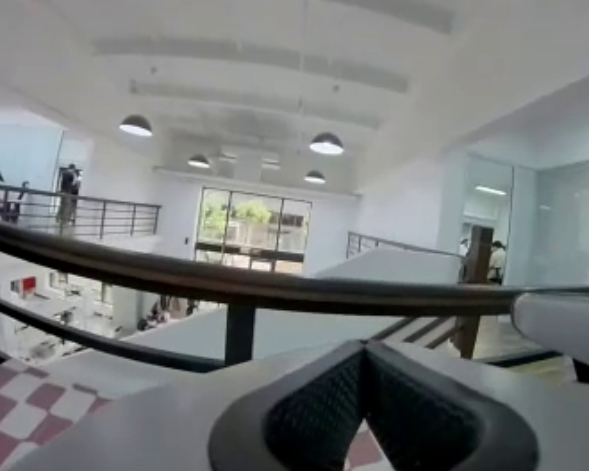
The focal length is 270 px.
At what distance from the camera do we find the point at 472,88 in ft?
6.845

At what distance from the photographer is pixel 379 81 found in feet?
12.478

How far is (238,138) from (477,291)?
23.210 ft

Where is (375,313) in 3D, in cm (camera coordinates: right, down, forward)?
(17.9, 18.1, 58.6)

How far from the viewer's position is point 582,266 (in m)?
2.217

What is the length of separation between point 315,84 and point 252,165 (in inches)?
114.08

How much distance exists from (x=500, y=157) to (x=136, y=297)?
31.791 ft

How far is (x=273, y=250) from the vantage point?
7153 millimetres

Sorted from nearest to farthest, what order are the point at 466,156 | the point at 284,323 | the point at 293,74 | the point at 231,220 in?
the point at 284,323
the point at 466,156
the point at 293,74
the point at 231,220

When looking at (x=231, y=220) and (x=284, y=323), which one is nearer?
(x=284, y=323)

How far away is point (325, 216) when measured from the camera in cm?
682.3

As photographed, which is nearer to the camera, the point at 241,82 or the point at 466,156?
the point at 466,156

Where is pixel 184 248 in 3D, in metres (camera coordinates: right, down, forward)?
(-3.003, 0.384, 7.449)

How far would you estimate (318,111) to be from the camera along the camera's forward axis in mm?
5224

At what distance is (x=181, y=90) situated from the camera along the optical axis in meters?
5.232

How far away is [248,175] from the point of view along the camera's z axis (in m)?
6.853

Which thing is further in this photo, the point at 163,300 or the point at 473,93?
the point at 163,300

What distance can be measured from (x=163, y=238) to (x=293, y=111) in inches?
195.16

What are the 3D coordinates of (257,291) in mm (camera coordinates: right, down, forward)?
(-79, 118, 579)

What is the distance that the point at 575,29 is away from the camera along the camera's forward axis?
0.802 m

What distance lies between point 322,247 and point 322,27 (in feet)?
16.431

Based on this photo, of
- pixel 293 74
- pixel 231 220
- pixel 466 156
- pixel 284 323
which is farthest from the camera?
pixel 231 220

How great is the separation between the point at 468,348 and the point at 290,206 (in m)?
5.542
